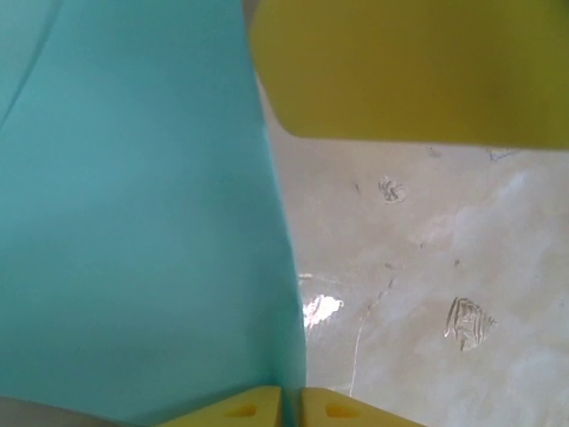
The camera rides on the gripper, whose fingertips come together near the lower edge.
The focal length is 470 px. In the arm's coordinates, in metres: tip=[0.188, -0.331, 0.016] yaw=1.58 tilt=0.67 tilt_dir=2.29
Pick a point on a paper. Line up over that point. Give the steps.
Paper: at (108, 276)
Spot straight below the gripper: (283, 403)
Error right in the image ≈ -0.035 m
Error up in the image ≈ 0.028 m
Image right, in the arm's axes = (cos(yaw), sin(yaw)) = (cos(1.58), sin(1.58)) = (-0.009, 1.000)
Image up, in the arm's axes = (-sin(yaw), cos(yaw)) = (-1.000, -0.009)
Move = error right × image right + error up × image up = -0.035 × (-0.009, 1.000) + 0.028 × (-1.000, -0.009) = (-0.028, -0.035) m
Target = tip + move = (0.188, -0.331) + (-0.028, -0.035) = (0.160, -0.366) m
Distance to move = √((-0.028)² + (-0.035)²) = 0.045 m
Lined up before the move (within 0.02 m)? 0.045 ≥ 0.02, so no
